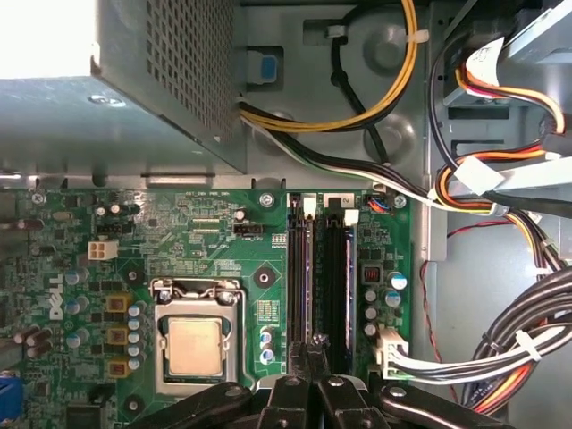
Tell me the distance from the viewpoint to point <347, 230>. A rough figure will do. Approximately 181 mm.
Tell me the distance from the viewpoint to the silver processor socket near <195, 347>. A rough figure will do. Approximately 194 mm.
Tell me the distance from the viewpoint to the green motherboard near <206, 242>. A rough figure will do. Approximately 199 mm.
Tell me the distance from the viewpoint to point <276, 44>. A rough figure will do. Approximately 206 mm.
